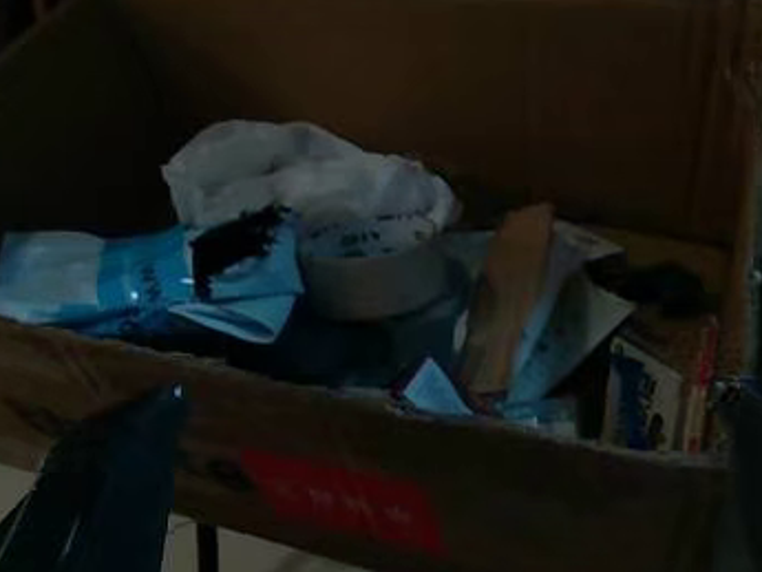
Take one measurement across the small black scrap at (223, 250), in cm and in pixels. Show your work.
True span ~ 7.0 cm
Opposite edges: (193, 275), (279, 206)
Span in the image = sqrt((279 - 193)**2 + (275 - 206)**2) = 110 px
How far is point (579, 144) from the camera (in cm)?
61.1
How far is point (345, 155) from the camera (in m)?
0.655
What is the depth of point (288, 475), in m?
0.438
